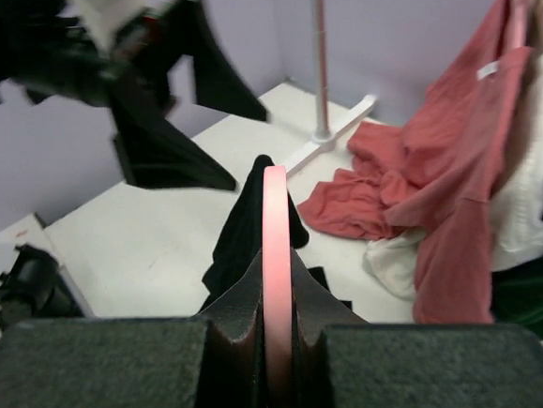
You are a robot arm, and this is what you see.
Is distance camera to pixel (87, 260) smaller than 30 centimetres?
No
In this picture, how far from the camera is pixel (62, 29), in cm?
Around 27.4 centimetres
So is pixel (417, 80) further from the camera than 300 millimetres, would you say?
Yes
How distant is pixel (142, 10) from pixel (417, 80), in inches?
Around 26.0 inches
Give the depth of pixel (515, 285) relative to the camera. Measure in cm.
Around 37.7 centimetres
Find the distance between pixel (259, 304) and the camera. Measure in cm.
Around 9.2 centimetres
